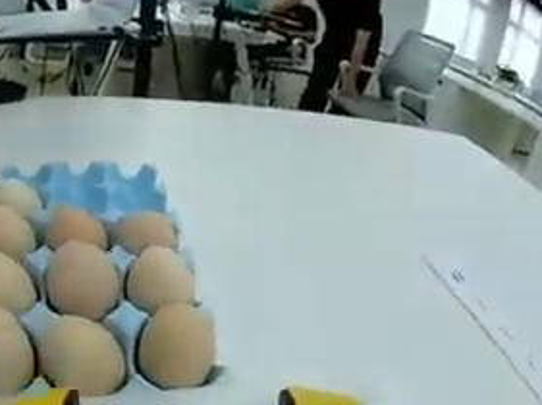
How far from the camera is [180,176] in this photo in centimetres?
43.9

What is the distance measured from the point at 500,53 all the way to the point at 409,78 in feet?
14.928

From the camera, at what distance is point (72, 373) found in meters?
0.162

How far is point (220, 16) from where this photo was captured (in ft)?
5.776

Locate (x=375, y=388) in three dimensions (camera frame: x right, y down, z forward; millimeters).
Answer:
(76, 124, 252)

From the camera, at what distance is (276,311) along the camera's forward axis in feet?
0.973

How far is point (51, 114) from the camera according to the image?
0.517 metres

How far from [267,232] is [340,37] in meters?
2.190

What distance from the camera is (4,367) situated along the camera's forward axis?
0.148 m

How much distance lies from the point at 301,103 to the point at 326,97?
0.170m

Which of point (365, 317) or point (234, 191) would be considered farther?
point (234, 191)

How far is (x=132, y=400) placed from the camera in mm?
172

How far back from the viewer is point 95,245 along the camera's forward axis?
8.96 inches

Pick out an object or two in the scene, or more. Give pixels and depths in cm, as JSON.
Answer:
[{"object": "blue moulded egg tray", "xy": [101, 186], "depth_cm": 31.3}]

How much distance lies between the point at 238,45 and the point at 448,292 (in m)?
2.015

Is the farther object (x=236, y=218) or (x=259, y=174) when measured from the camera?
(x=259, y=174)

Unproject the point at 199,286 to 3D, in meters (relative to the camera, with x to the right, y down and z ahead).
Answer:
(-0.052, 0.063, 0.297)
